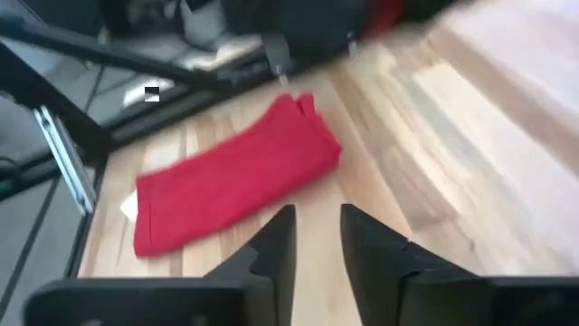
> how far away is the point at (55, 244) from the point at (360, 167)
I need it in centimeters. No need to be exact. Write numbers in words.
forty centimetres
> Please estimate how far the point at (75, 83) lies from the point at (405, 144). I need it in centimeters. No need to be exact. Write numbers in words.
three hundred fifty-six centimetres
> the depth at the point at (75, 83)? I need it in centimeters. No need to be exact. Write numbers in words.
two hundred ninety-one centimetres
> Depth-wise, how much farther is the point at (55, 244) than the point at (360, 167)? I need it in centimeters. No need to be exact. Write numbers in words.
eight centimetres
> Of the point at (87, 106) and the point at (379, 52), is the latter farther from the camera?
no
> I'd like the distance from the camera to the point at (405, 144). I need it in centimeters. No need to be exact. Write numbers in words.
thirty centimetres
